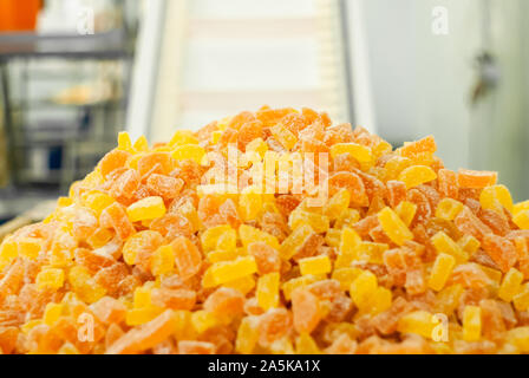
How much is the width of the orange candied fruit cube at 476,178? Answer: About 1.2 centimeters.
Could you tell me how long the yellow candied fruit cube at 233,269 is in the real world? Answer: About 2.6 centimeters.
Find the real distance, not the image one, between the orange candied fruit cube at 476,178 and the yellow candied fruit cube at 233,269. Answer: About 20.2 centimeters.
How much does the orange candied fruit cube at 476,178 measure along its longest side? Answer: About 2.8 centimeters.
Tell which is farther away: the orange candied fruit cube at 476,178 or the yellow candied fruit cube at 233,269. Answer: The orange candied fruit cube.
